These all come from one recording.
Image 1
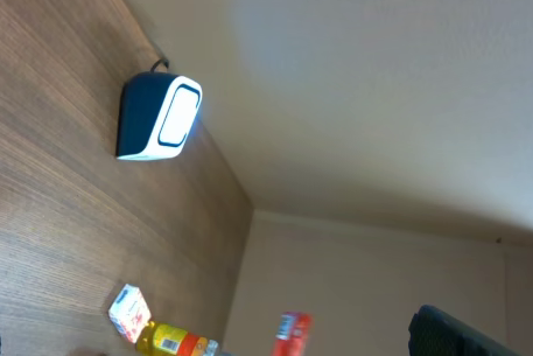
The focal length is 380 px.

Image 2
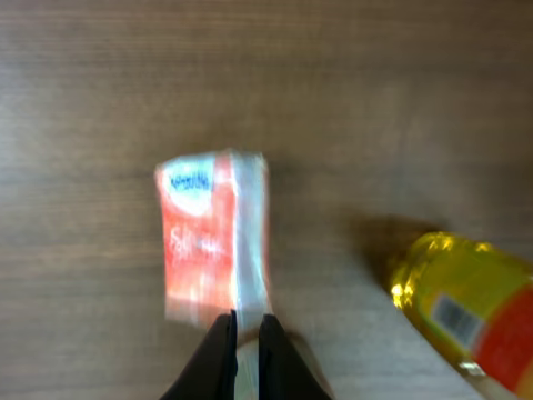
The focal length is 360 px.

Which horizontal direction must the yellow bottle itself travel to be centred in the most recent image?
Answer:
left
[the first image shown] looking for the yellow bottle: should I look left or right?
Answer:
left
